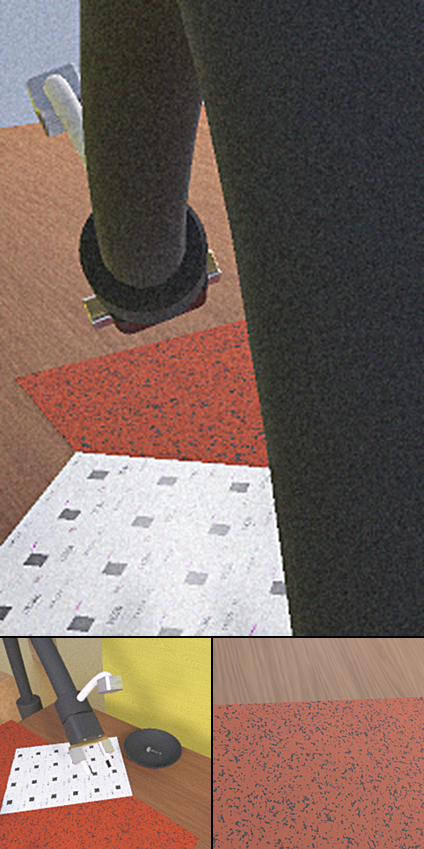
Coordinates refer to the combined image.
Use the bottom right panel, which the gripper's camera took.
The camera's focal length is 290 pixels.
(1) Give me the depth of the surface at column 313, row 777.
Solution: about 11.3 inches
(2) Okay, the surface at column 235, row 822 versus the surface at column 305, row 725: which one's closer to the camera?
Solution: the surface at column 235, row 822
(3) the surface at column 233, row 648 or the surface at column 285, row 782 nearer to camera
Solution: the surface at column 285, row 782
